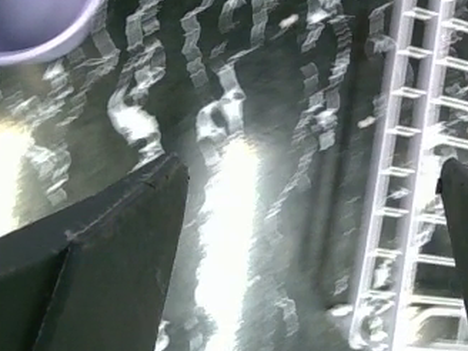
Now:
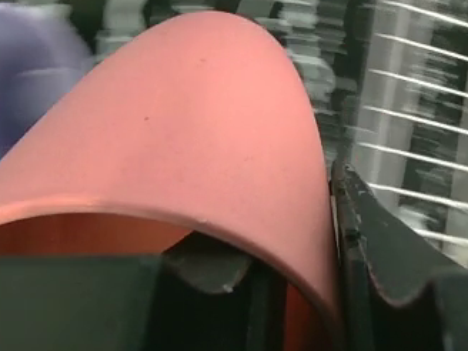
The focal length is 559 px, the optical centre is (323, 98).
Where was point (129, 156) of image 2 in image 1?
moved
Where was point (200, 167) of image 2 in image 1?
moved
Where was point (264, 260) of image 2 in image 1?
on the gripper
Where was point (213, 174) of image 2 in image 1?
moved
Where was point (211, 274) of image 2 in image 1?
on the gripper
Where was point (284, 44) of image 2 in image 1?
out of view
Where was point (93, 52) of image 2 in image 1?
out of view
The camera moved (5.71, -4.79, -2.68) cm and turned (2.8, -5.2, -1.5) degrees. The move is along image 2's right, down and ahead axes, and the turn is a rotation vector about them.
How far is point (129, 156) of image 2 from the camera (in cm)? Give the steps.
Match in image 1: it moved, so can't triangulate
Estimated depth ≈ 8.4 cm
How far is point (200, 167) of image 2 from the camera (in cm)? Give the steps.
Match in image 1: it moved, so can't triangulate
Estimated depth ≈ 8.5 cm
